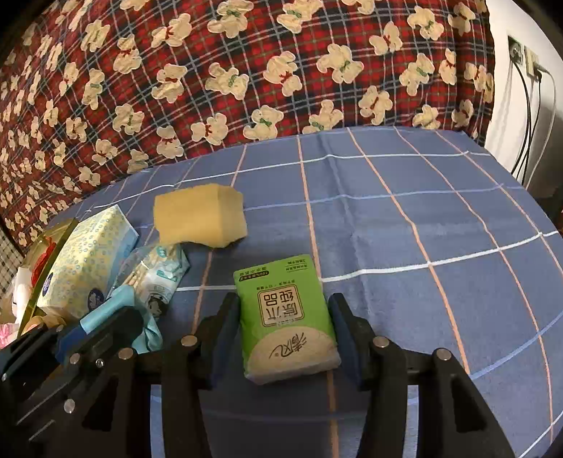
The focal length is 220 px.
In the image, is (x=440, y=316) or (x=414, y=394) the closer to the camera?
(x=414, y=394)

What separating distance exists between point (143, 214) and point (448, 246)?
36.0 centimetres

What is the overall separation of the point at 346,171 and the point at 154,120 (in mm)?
341

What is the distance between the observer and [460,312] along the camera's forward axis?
0.11 metres

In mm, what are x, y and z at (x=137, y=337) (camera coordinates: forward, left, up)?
(92, 80, -58)

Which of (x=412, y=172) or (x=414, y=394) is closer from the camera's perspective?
(x=414, y=394)

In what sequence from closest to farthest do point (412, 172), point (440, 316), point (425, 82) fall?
point (440, 316)
point (412, 172)
point (425, 82)

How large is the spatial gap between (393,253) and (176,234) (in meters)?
0.16

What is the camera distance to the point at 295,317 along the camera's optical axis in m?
0.10

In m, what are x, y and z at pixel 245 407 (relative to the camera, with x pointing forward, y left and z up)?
(0.095, 0.021, -0.100)

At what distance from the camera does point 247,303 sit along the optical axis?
11.4cm

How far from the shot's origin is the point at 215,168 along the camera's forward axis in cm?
32.3

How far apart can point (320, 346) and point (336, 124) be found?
36.7 cm

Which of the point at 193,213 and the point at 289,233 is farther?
the point at 289,233

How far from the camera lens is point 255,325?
0.345ft

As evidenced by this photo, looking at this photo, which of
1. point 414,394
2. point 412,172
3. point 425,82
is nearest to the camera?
point 414,394

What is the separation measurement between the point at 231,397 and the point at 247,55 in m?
0.41

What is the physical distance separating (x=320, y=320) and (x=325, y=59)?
0.36 meters

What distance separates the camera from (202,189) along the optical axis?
14.2 centimetres

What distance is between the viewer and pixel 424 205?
18.9cm

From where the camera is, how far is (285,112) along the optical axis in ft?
1.13

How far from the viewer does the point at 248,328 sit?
0.344 ft

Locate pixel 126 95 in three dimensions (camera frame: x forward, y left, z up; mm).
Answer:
(270, 276, 243)
